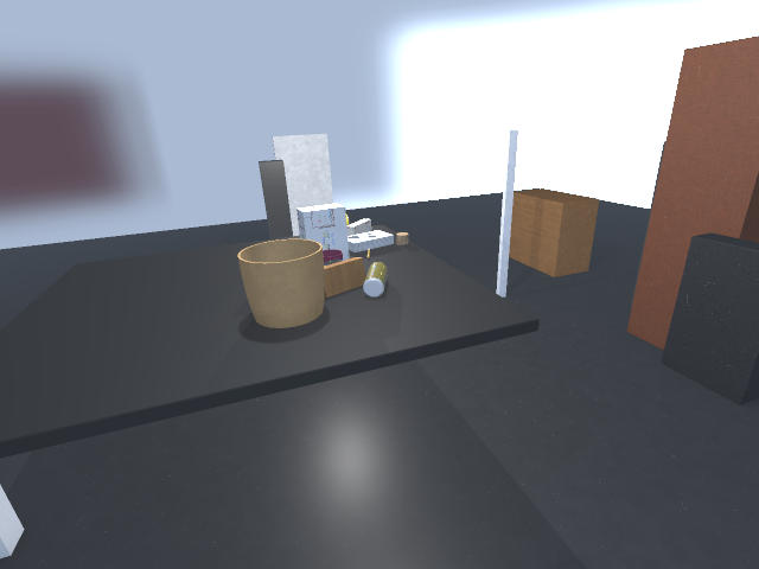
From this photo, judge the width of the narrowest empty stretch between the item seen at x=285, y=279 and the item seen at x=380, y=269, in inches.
roughly 4.0 in
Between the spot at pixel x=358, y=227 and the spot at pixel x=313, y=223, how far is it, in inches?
roughly 14.6 in
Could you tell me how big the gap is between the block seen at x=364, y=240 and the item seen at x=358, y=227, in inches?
roughly 2.4 in
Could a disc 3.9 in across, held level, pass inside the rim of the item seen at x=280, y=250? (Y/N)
Y
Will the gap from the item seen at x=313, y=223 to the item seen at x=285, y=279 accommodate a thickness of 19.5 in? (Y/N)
N
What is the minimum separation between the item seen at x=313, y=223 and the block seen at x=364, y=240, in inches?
roughly 1.7 in
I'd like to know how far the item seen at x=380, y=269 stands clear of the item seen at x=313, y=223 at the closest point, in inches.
roughly 7.9 in
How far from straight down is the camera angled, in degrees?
roughly 68°
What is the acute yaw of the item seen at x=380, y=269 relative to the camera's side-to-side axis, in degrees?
roughly 84°
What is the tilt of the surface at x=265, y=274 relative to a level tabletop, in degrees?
roughly 89°
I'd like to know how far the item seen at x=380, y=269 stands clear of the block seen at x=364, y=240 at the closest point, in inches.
roughly 10.6 in
